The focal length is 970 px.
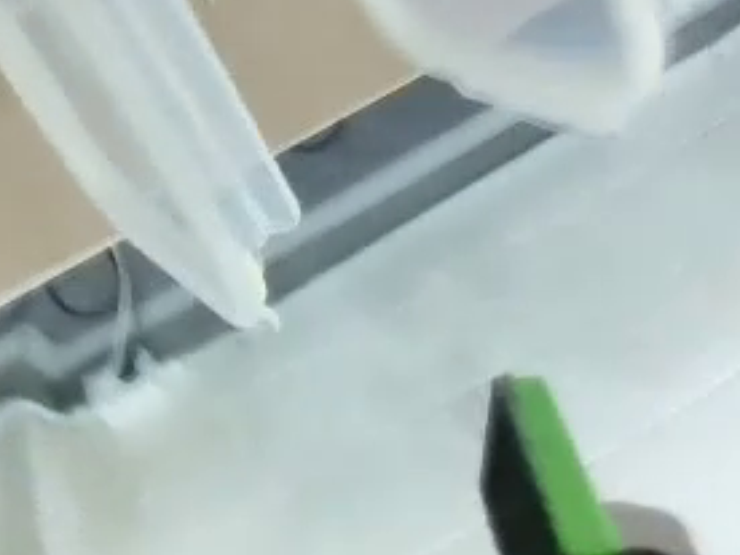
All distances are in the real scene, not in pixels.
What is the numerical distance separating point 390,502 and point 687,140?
789 mm

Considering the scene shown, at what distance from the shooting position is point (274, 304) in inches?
71.41

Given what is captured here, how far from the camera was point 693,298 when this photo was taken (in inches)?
57.66

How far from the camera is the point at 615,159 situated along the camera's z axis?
1658 mm

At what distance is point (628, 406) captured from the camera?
55.61 inches

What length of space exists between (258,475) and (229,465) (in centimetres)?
6.2

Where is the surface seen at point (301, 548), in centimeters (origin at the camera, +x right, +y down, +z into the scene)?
(-9.9, 41.9, 146.7)

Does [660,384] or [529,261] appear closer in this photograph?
[660,384]

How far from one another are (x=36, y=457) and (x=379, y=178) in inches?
31.35

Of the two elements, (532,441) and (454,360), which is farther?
(454,360)

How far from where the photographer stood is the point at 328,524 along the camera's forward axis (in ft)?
4.853

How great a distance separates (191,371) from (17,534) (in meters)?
0.432

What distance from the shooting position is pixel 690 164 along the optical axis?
5.241 feet

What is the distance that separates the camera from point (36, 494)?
1.628 metres

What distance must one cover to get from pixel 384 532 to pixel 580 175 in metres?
0.694

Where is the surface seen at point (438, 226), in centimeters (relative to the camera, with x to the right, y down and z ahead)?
(12.3, -8.9, 173.1)

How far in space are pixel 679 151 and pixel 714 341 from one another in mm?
376

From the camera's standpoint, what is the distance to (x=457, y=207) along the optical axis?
173.3cm

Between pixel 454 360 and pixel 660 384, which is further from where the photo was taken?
pixel 454 360

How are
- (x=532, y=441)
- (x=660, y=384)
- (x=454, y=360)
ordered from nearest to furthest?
(x=532, y=441)
(x=660, y=384)
(x=454, y=360)

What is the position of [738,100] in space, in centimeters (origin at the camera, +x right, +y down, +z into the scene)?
(65.4, -29.8, 161.5)

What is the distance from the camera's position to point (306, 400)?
162.7 centimetres

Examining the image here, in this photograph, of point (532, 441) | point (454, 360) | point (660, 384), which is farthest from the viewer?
point (454, 360)
